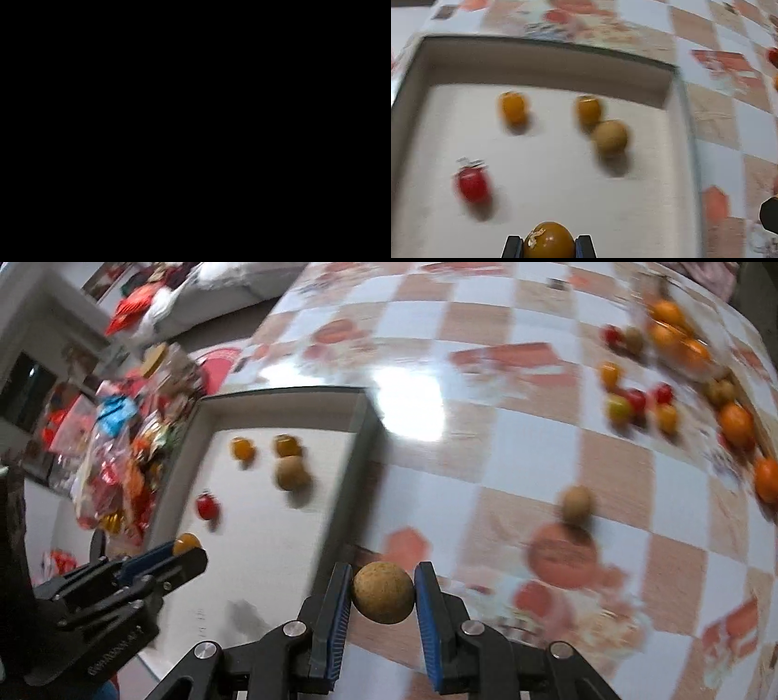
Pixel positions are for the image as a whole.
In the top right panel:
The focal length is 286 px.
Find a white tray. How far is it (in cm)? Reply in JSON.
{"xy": [658, 248], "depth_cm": 18.3}
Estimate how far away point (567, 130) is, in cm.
20.8
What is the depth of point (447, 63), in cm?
21.5
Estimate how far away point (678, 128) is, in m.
0.199
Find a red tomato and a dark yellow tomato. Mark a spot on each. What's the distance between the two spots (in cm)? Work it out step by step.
Red tomato: pixel (472, 184), depth ≈ 16.7 cm
Dark yellow tomato: pixel (549, 248), depth ≈ 11.2 cm
Offset in the image plane ≈ 5.2 cm
Depth offset = 16.7 - 11.2 = 5.5 cm
Straight-line distance = sqrt(offset in the image plane^2 + depth offset^2) = sqrt(5.2^2 + 5.5^2) = 7.6 cm
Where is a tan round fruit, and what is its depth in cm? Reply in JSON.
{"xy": [611, 138], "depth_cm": 18.4}
